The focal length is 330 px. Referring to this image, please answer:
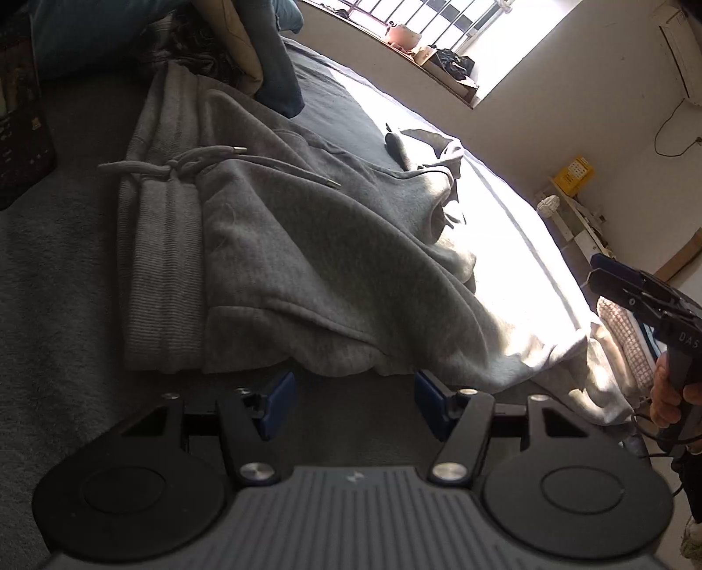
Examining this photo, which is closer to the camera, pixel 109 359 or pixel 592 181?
pixel 109 359

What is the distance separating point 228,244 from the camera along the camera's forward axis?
0.604ft

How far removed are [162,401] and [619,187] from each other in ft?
8.74

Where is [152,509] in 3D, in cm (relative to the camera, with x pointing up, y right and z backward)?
(-4.1, -3.9, -4.3)

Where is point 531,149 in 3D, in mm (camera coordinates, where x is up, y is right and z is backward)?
(948, 1128, -1724)

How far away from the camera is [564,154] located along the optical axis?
1.69 meters

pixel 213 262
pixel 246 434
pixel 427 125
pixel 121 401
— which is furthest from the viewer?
pixel 427 125

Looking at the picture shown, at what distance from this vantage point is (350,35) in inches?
52.30

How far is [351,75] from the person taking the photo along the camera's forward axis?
2.785 ft

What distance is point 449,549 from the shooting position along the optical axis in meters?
0.04

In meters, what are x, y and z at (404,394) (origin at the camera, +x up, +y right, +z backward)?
(-0.079, 0.039, -0.251)

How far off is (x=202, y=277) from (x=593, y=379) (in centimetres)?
62.9

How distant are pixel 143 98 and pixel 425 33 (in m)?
2.50

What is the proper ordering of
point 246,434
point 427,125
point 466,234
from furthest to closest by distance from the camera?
point 427,125 → point 466,234 → point 246,434

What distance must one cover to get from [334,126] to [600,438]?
1.866 ft

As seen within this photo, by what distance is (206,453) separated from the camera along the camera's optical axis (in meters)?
0.14

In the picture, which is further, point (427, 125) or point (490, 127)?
point (490, 127)

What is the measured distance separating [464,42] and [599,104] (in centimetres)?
114.3

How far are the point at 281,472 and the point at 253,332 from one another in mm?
121

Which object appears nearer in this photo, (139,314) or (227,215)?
(139,314)

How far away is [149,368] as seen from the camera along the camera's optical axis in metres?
0.15

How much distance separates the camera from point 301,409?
0.20m

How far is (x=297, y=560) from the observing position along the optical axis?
0.04m
